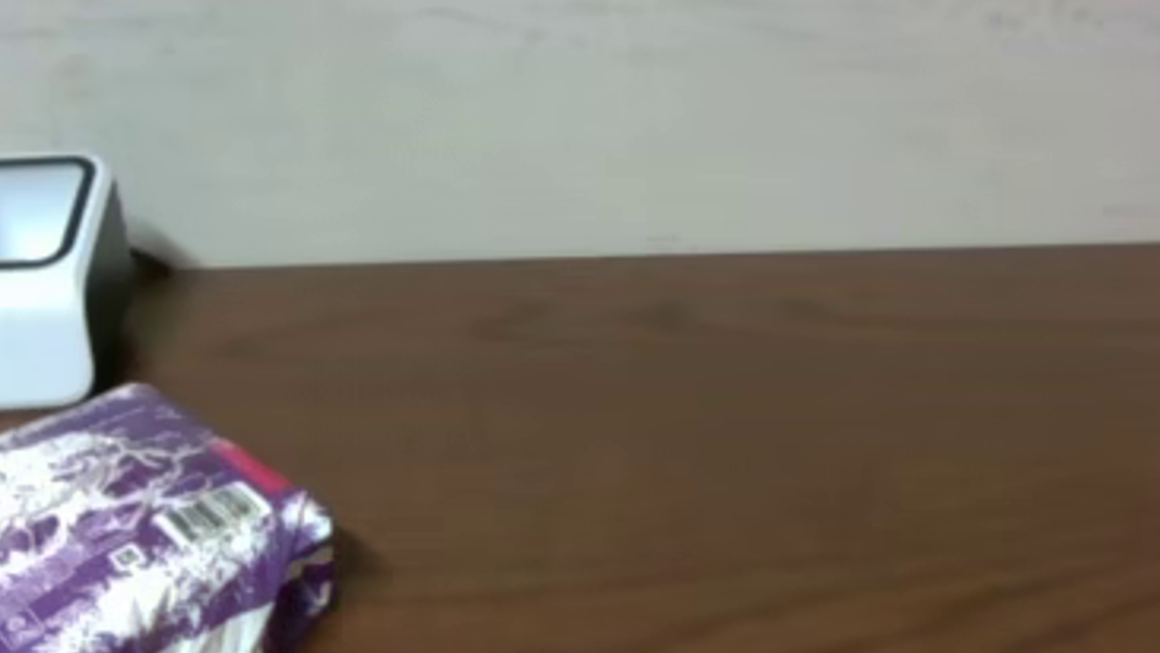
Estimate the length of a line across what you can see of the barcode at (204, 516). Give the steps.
Actual size ≈ 2.8 cm
Opposite edges: (169, 532), (257, 495)
Size in pixels = √((257 − 169)² + (532 − 495)²) = 95 px
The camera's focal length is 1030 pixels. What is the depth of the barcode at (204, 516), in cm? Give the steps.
Depth = focal length × actual size ÷ size in pixels = 1030 × 2.8 ÷ 95 = 30.4 cm
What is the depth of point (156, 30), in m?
0.544
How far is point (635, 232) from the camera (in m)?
0.603
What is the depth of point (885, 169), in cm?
58.5
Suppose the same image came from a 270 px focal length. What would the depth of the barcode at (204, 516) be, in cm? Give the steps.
Depth = focal length × actual size ÷ size in pixels = 270 × 2.8 ÷ 95 = 8.0 cm
